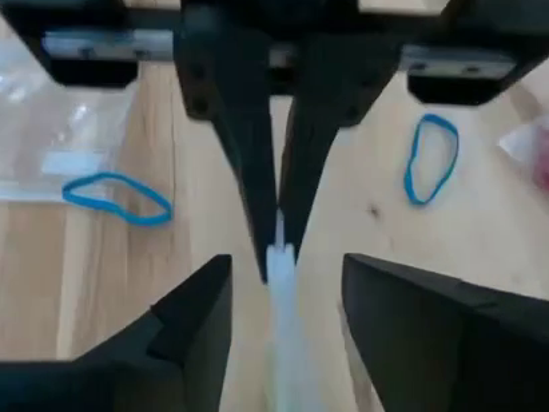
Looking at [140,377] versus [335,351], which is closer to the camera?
[140,377]

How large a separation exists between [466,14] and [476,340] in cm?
11.9

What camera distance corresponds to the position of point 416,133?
13.10 inches

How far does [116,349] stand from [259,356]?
0.22 m

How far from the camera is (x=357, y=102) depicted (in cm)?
16.3

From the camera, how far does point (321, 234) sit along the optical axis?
0.976 ft

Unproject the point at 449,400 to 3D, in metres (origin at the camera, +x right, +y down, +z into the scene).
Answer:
(0.025, 0.028, 0.064)

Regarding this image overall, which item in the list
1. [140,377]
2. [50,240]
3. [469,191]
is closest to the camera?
[140,377]

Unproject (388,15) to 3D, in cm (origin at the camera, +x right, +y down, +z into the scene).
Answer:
(4.0, -6.7, 15.4)

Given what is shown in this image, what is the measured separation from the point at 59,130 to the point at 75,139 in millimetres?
17

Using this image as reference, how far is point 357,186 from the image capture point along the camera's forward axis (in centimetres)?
31.4

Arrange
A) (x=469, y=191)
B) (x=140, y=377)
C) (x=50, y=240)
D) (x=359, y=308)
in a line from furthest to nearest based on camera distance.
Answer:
(x=469, y=191) → (x=50, y=240) → (x=359, y=308) → (x=140, y=377)

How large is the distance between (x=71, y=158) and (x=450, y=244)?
0.914 ft

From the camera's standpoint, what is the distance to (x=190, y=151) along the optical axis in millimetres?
323

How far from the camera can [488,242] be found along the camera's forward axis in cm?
29.9

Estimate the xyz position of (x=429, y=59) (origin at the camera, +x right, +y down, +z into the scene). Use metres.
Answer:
(0.056, -0.054, 0.161)

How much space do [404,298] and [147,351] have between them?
4.6 cm

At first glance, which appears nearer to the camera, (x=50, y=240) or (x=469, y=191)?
(x=50, y=240)

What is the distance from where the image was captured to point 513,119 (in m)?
0.34

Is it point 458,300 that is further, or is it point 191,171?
point 191,171

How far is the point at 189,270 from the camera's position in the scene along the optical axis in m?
0.28

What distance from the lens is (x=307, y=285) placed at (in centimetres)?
28.2

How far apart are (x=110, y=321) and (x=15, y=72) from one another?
0.23 metres
